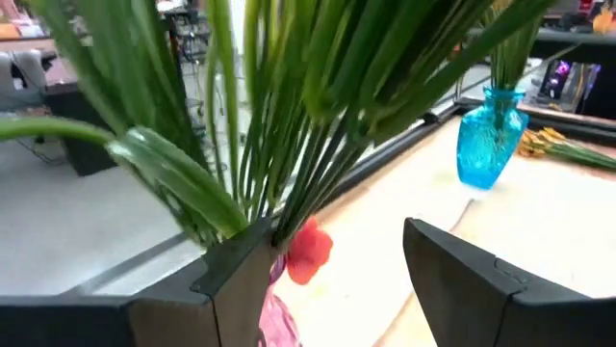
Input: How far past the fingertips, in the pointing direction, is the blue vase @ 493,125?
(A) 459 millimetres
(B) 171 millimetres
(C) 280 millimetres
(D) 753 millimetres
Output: C
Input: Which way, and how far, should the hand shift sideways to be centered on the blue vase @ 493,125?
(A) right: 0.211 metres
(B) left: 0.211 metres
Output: A
